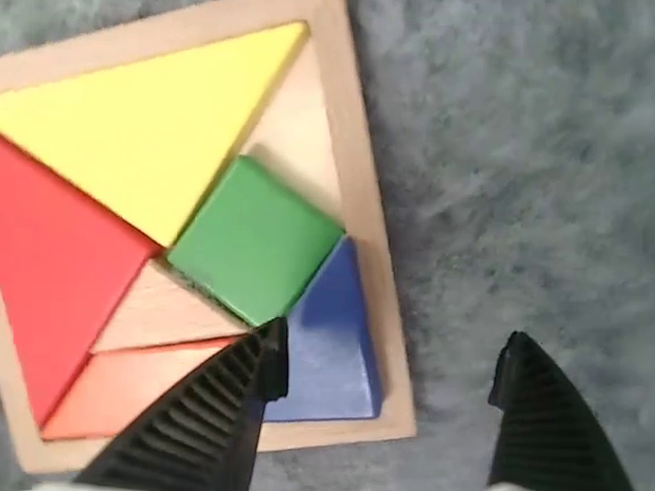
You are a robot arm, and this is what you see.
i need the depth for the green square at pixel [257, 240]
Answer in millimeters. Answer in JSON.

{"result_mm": 135}

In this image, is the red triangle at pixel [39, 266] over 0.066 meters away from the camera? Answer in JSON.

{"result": true}

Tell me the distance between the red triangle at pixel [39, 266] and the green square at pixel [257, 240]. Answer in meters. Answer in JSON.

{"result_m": 0.063}

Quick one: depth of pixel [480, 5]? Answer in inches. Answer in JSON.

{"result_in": 5.0}

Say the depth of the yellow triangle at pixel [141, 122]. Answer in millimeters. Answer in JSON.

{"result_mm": 134}

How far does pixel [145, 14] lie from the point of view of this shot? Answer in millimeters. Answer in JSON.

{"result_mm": 137}

